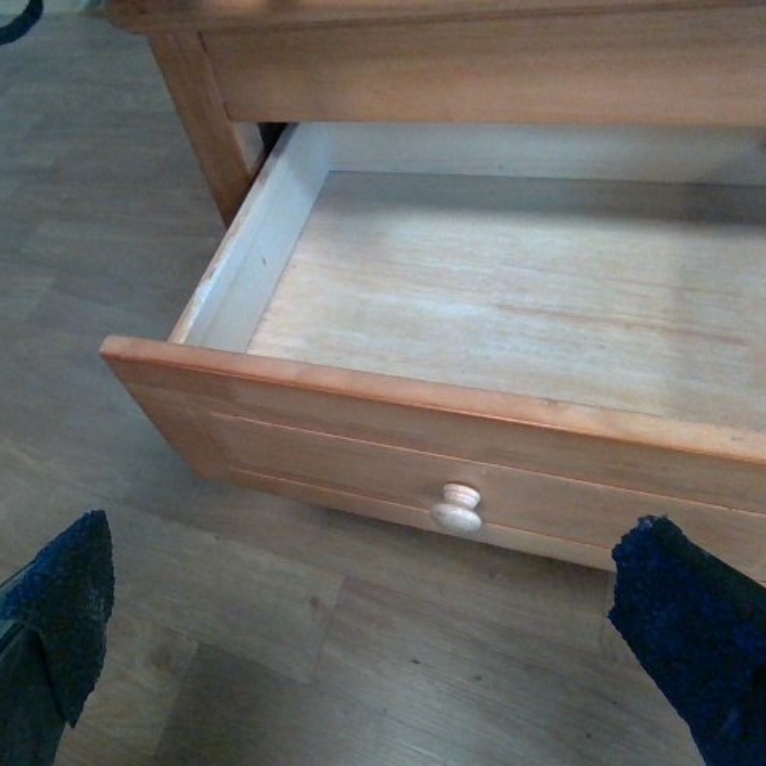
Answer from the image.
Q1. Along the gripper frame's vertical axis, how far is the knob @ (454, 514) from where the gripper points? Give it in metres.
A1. The up/down move of the end effector in its own frame that lines it up with the knob @ (454, 514) is 0.134 metres down.

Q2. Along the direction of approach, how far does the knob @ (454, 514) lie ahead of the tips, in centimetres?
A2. 15.9 centimetres ahead.

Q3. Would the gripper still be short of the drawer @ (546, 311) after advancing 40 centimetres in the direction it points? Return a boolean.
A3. False

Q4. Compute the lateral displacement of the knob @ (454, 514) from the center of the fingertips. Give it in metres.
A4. 0.063 metres to the right to line up with the knob @ (454, 514).

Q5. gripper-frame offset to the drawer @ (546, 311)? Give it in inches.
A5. The TCP reaches the drawer @ (546, 311) after a tool-frame translation of 5.9 inches to the right, 3.7 inches down and 12.1 inches forward.

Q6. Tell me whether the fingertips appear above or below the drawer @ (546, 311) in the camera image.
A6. In the camera image, the fingertips are below the drawer @ (546, 311).

